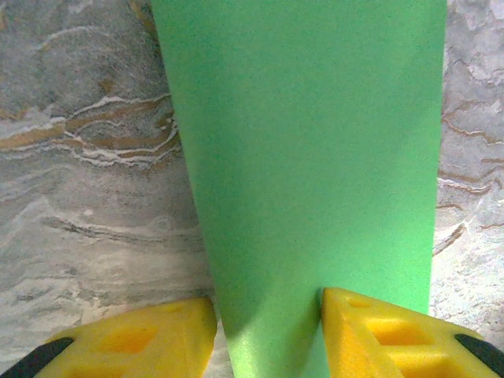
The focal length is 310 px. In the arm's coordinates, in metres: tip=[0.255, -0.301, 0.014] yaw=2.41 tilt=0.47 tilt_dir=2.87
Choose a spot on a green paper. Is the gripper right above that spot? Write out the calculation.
Green paper: pixel (307, 101)
Where the gripper would land: (260, 305)
Offset right in the image ≈ 0.013 m
Offset up in the image ≈ 0.059 m
Image right, in the arm's axes = (cos(yaw), sin(yaw)) = (cos(2.41), sin(2.41)) = (-0.744, 0.668)
Image up, in the arm's axes = (-sin(yaw), cos(yaw)) = (-0.668, -0.744)
Move = offset right * image right + offset up * image up = 0.013 * (-0.744, 0.668) + 0.059 * (-0.668, -0.744) = (-0.049, -0.035) m
New position = tip + move = (0.255, -0.301) + (-0.049, -0.035) = (0.206, -0.336) m
Distance to move = sqrt((-0.049)^2 + (-0.035)^2) = 0.060 m
Lined up (within 0.02 m)? 0.060 >= 0.02, so no
